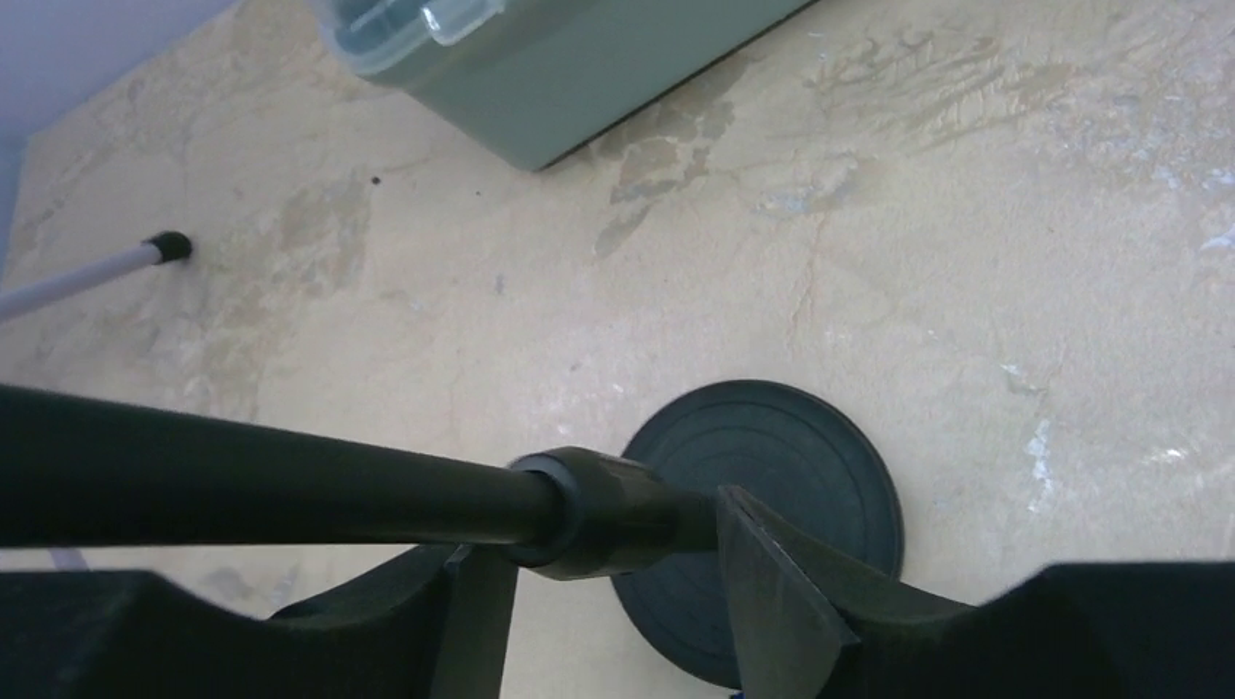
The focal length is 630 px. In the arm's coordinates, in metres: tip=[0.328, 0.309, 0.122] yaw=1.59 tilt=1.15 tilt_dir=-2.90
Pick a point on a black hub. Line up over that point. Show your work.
Black hub: at (752, 436)
Where the gripper would land: (744, 543)
Error right in the image ≈ 0.010 m
Error up in the image ≈ 0.037 m
Image right, in the arm's axes = (cos(yaw), sin(yaw)) = (cos(1.59), sin(1.59)) = (-0.019, 1.000)
Image up, in the arm's axes = (-sin(yaw), cos(yaw)) = (-1.000, -0.019)
Move = error right × image right + error up × image up = 0.010 × (-0.019, 1.000) + 0.037 × (-1.000, -0.019) = (-0.037, 0.009) m
Target = tip + move = (0.328, 0.309) + (-0.037, 0.009) = (0.291, 0.318) m
Distance to move = √((-0.037)² + 0.009²) = 0.038 m
Already lined up (within 0.02 m)? 0.038 ≥ 0.02, so no
